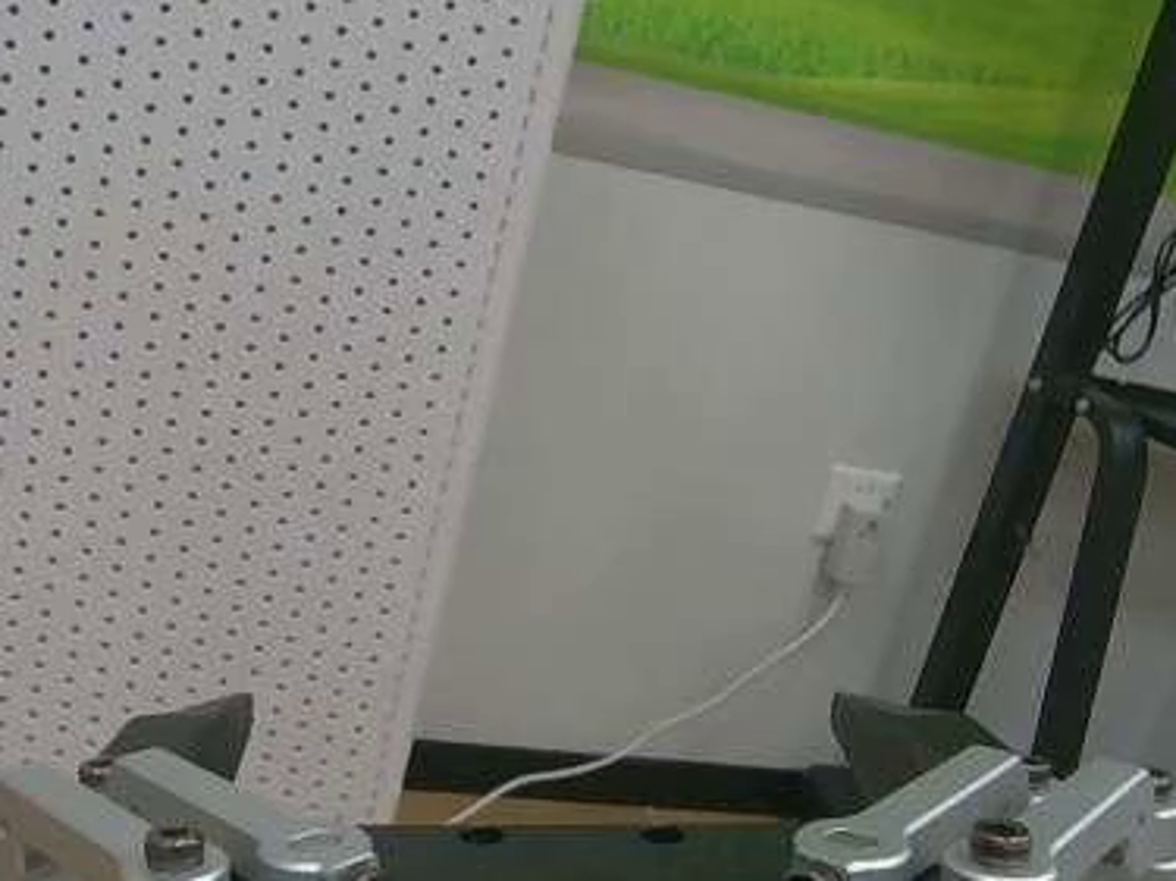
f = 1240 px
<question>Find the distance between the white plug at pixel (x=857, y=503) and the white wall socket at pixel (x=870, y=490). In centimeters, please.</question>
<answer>roughly 2.0 centimeters</answer>
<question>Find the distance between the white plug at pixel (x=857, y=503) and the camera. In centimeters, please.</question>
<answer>I'd estimate 131.6 centimeters.</answer>
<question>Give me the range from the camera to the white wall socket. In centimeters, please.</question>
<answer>It's roughly 132.0 centimeters from the lens.</answer>
